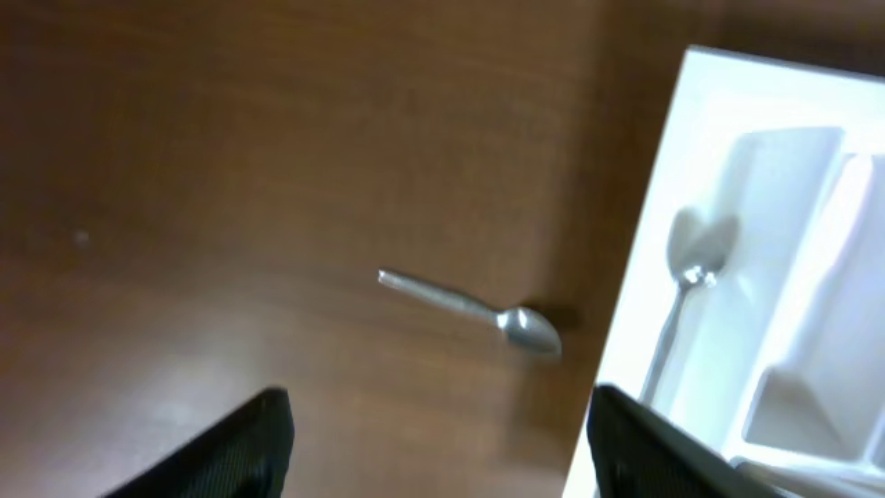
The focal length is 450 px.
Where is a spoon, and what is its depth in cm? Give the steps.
Location: (527, 329)
Endpoints: (396, 272), (560, 342)
Size in pixels = sqrt((560 - 396)**2 + (342 - 272)**2) = 178 px
Real size ~ 12.6 cm
Distance from the camera = focal length * real size / size in pixels = 450 * 12.6 / 178 = 31.9 cm
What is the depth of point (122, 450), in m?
0.359
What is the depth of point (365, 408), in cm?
33.8
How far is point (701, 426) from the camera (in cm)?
29.7
